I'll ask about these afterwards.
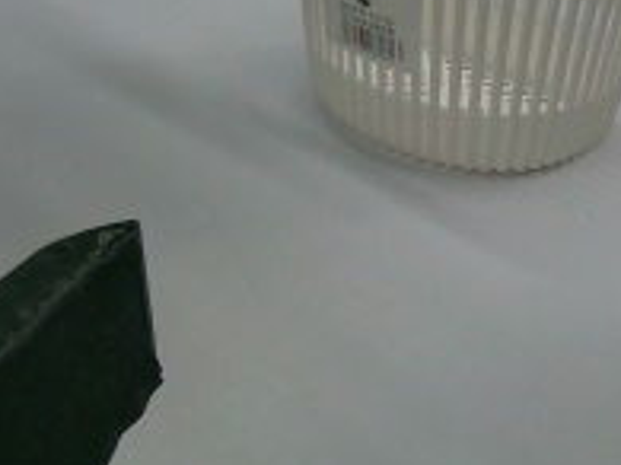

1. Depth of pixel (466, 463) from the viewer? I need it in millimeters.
About 183 millimeters.
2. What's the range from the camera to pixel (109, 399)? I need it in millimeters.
About 81 millimeters.
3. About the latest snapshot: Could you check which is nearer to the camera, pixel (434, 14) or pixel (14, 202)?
Pixel (434, 14).
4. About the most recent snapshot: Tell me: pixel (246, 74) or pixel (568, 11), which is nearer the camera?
Pixel (568, 11).
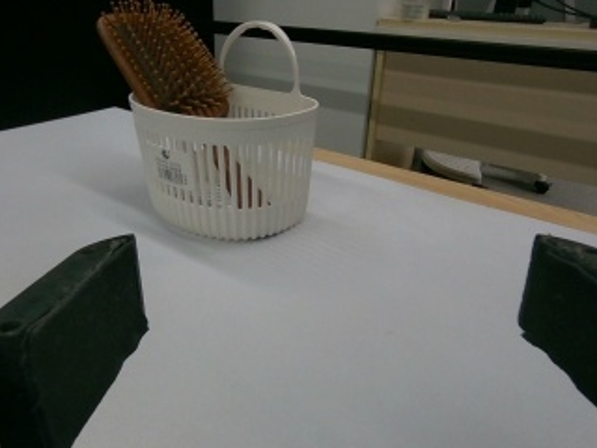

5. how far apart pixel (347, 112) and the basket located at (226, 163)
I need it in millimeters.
About 1349 millimeters.
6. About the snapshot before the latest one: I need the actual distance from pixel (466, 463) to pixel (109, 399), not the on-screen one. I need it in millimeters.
About 128 millimeters.
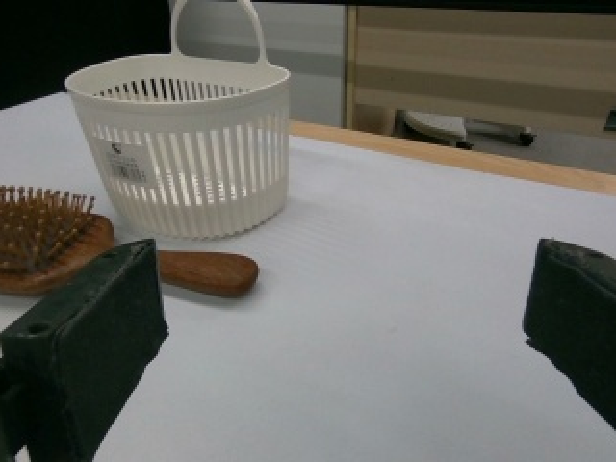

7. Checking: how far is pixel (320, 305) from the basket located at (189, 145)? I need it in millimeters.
About 127 millimeters.
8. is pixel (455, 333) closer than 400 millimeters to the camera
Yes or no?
Yes.
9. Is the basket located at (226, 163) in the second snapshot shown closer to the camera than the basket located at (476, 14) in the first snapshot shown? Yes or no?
No.
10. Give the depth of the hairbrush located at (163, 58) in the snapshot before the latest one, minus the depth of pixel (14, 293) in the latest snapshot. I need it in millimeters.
98 millimeters.
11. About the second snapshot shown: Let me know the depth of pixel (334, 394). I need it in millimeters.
About 206 millimeters.
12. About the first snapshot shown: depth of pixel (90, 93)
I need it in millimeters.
About 349 millimeters.
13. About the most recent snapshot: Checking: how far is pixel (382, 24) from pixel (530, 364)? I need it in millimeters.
About 1356 millimeters.
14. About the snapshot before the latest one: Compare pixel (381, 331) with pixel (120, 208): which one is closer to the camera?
Pixel (381, 331).
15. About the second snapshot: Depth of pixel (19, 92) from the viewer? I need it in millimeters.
About 920 millimeters.
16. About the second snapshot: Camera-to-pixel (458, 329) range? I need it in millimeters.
About 251 millimeters.
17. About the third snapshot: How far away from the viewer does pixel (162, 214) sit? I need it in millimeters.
About 285 millimeters.
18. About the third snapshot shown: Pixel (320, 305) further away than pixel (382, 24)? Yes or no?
No.
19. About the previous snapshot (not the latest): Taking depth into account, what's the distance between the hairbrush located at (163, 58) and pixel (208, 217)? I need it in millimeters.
About 144 millimeters.
